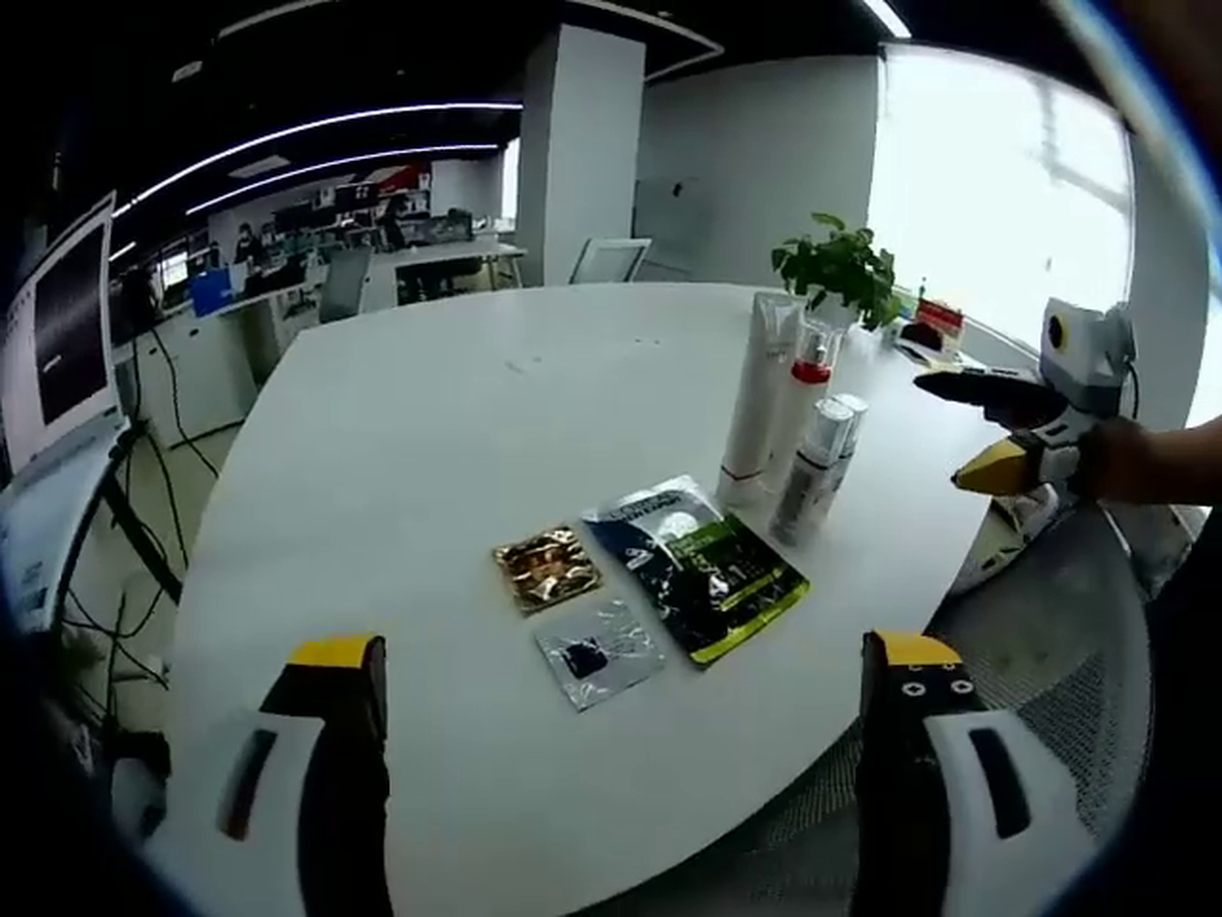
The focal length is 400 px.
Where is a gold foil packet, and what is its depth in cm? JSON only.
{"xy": [548, 568], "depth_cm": 28.4}
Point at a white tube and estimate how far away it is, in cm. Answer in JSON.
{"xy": [778, 314], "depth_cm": 26.4}
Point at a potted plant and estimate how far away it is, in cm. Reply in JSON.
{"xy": [846, 281], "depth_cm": 85.2}
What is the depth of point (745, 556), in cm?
30.1
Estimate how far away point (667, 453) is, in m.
0.42
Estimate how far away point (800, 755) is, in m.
0.17
